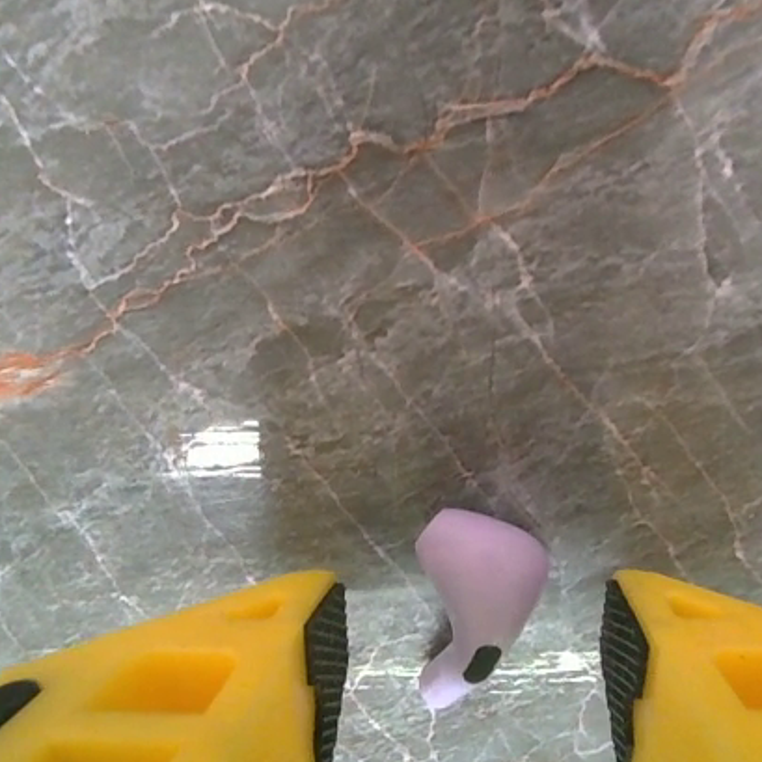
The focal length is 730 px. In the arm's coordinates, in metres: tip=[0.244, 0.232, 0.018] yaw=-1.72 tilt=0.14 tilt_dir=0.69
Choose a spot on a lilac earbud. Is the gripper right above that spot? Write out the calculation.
Lilac earbud: pixel (479, 574)
Going straight down, the gripper lands at: (474, 603)
Offset right in the image ≈ 0.001 m
Offset up in the image ≈ 0.006 m
Image right, in the arm's axes = (cos(yaw), sin(yaw)) = (cos(-1.72), sin(-1.72)) = (-0.149, -0.989)
Image up, in the arm's axes = (-sin(yaw), cos(yaw)) = (0.989, -0.149)
Move = offset right · image right + offset up · image up = 0.001 · (-0.149, -0.989) + 0.006 · (0.989, -0.149) = (0.006, -0.002) m
Target = tip + move = (0.244, 0.232) + (0.006, -0.002) = (0.250, 0.230) m
Length of the move = √(0.006² + (-0.002)²) = 0.006 m
Lined up (within 0.02 m)? 0.006 < 0.02, so yes
